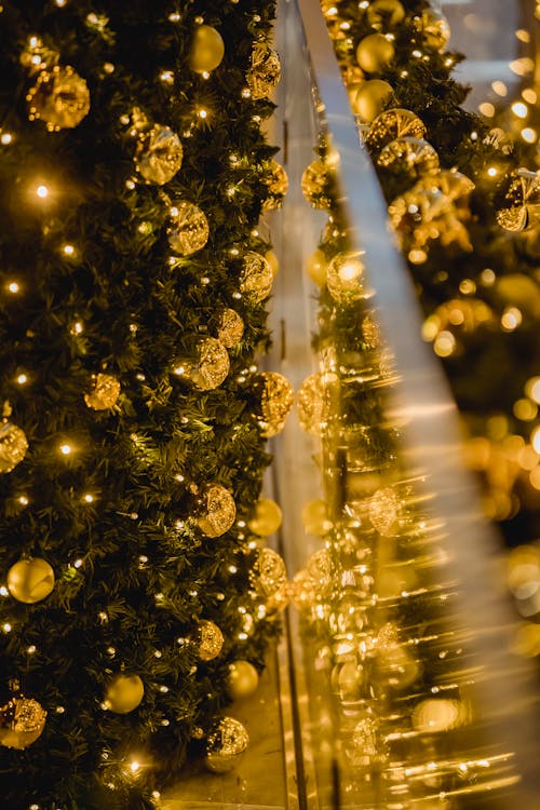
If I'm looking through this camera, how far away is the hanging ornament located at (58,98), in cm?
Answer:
approximately 143.1 cm
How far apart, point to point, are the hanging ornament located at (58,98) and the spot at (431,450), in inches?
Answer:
approximately 24.9 in
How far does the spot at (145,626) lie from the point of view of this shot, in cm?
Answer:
approximately 170.5 cm
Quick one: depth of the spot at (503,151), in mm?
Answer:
approximately 1869 mm
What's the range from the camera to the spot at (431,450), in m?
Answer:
approximately 1.264 m
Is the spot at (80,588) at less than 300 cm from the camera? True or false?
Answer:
true
